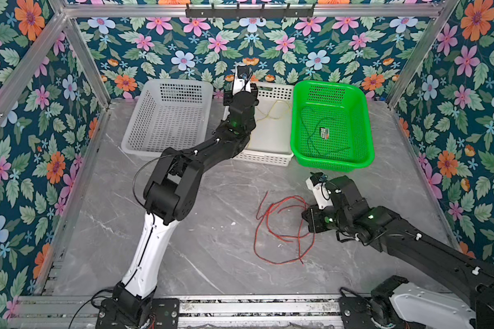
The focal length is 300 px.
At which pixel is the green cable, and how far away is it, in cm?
(310, 138), 109.4 cm
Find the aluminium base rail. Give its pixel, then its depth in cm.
(28, 316), 76.7 cm
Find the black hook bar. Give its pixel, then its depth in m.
(262, 12), 0.932 m
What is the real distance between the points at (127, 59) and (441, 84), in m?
1.080
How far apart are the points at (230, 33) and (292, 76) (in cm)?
30.3
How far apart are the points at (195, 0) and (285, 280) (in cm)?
85.7
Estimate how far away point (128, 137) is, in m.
0.988
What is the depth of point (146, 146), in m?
1.068
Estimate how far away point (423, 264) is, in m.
0.615
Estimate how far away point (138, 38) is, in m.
1.036
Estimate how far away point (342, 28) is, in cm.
102.0
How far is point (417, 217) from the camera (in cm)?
92.2
